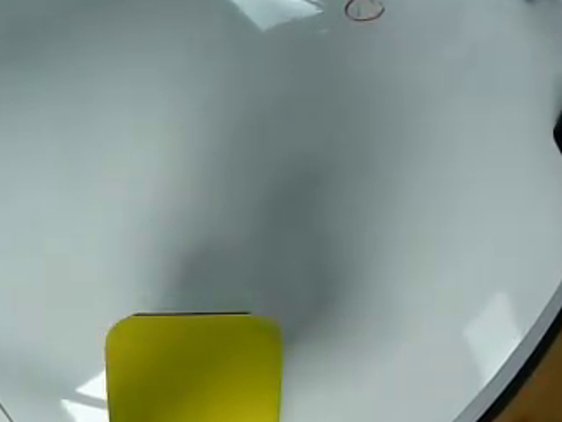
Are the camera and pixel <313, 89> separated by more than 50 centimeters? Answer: nope
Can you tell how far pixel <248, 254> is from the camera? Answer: about 17.9 centimeters
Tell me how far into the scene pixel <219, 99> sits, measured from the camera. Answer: about 19.4 centimeters
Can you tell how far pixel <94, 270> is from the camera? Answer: about 15.9 centimeters
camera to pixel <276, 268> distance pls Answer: about 18.1 centimeters
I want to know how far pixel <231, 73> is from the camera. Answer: about 19.9 centimeters
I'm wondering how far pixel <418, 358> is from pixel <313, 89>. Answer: about 16.6 centimeters
